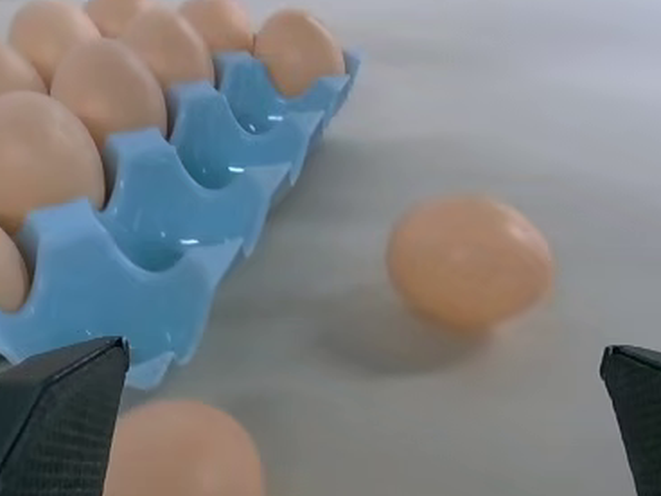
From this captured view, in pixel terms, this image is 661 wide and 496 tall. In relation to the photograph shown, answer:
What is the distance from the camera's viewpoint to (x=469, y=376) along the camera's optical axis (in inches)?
7.63

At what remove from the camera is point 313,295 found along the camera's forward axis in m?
0.222

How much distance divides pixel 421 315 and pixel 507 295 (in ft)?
0.090

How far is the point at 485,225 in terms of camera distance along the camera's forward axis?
0.206m

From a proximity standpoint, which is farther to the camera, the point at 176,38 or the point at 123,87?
the point at 176,38

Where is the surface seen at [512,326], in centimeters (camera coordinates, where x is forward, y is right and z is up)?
(21.3, 5.5, -2.4)

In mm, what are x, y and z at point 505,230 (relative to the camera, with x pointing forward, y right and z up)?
(206, 50, 5)

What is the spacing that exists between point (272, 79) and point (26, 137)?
0.130 meters

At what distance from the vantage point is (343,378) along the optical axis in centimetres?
19.0

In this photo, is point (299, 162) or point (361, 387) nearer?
point (361, 387)

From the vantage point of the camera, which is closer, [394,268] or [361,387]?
[361,387]

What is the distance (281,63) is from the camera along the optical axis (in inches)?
12.28

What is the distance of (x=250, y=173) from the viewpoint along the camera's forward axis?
0.222 m

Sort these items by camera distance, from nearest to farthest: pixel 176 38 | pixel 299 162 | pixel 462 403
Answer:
pixel 462 403, pixel 299 162, pixel 176 38

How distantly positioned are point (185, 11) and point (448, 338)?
207 mm

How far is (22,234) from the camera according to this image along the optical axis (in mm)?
190

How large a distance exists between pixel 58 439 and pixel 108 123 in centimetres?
17.8

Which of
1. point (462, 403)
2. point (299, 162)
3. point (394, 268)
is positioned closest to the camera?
point (462, 403)

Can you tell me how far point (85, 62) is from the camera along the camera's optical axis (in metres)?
0.246

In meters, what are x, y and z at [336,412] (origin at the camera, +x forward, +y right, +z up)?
(0.179, 0.001, -0.042)

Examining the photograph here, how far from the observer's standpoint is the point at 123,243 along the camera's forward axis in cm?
21.0

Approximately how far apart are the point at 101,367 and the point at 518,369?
0.135 m

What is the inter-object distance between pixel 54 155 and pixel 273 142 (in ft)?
0.271
